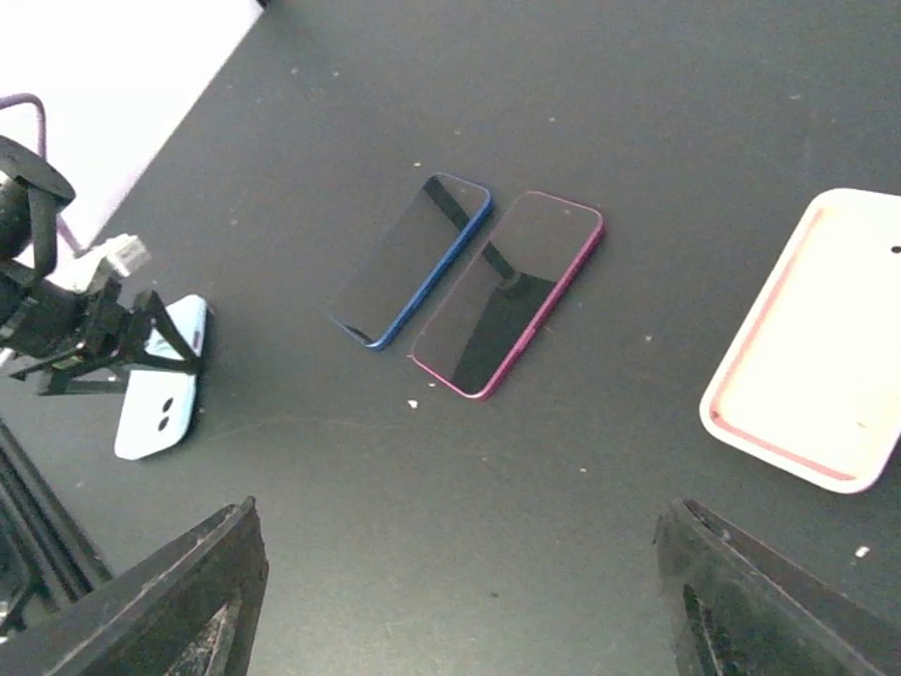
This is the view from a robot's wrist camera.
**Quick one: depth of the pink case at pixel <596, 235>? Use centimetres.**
The camera is 35.0 centimetres from the pink case at pixel <596, 235>.

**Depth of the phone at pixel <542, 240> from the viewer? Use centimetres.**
Roughly 36.7 centimetres from the viewpoint.

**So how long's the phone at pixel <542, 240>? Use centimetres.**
Somewhere around 14.8 centimetres.

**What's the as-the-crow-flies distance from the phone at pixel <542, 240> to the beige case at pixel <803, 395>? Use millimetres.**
Around 177 millimetres, point to point.

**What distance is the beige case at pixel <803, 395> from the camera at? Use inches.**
10.3 inches, roughly.

